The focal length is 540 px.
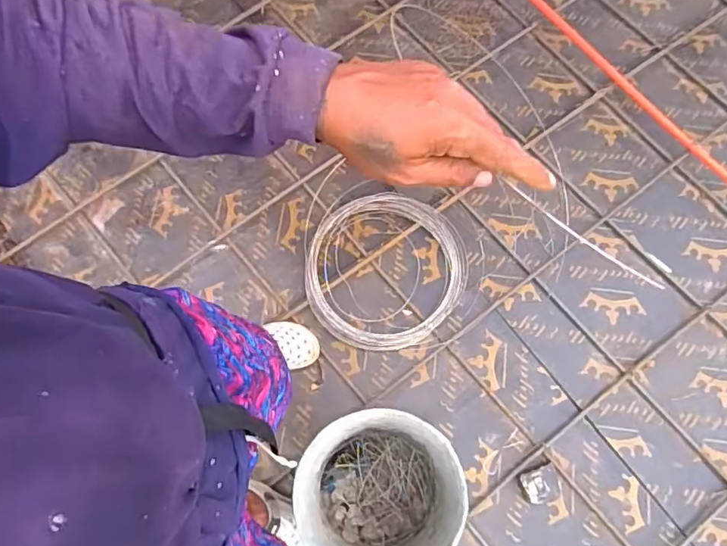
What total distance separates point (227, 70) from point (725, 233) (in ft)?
5.021

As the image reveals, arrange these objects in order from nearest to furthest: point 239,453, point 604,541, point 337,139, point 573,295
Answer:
1. point 337,139
2. point 239,453
3. point 604,541
4. point 573,295

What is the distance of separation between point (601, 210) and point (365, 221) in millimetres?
658

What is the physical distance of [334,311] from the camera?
4.662 feet

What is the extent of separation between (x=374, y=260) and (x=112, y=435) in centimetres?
120.0

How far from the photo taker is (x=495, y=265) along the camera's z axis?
4.750 ft

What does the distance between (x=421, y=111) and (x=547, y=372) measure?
115.4cm

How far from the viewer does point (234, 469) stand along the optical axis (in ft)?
1.688

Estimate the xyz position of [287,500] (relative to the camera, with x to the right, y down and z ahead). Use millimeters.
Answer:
(-179, 533, 1258)

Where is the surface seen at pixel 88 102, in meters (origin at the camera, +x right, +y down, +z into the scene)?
(-0.169, -0.105, 0.337)

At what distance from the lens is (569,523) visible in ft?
4.050

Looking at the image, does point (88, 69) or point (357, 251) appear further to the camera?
point (357, 251)

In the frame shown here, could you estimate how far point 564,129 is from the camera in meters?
1.560

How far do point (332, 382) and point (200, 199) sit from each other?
0.640m

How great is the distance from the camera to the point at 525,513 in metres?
1.249

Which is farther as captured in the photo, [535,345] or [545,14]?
[545,14]

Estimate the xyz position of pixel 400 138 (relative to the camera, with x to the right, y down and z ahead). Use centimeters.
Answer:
(2.4, -8.4, 34.0)

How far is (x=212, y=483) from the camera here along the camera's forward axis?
486 mm

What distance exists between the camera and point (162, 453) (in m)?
0.316

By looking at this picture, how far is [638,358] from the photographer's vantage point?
134.8cm

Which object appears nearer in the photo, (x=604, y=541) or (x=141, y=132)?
(x=141, y=132)

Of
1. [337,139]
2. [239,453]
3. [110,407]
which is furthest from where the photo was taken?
[239,453]

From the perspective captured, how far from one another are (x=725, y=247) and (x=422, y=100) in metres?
1.433
